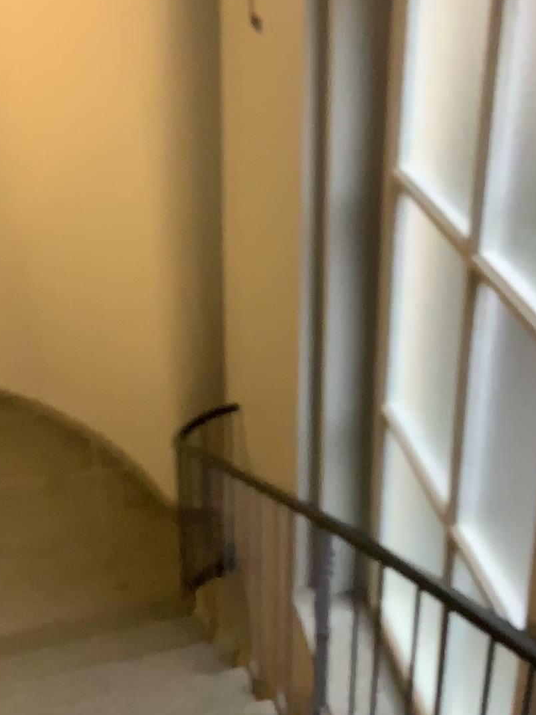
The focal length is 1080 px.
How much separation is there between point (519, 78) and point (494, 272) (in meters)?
0.49

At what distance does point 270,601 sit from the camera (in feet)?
11.8

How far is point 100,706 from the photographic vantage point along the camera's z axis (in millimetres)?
3883

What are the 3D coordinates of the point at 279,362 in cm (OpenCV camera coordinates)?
(5, 2, 432)

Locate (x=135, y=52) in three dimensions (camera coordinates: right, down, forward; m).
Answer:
(-0.60, -1.38, 4.81)

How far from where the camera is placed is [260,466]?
4.66 meters

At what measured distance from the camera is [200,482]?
16.1 feet

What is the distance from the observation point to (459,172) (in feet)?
9.13

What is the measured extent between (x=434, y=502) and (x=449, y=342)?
22.7 inches

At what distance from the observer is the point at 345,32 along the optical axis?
3.11m

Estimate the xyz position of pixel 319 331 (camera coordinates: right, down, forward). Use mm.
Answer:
(174, -86, 3624)

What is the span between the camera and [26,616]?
499 cm

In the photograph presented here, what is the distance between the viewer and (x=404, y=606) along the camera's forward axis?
7.66ft

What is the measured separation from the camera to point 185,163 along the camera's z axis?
4817 mm
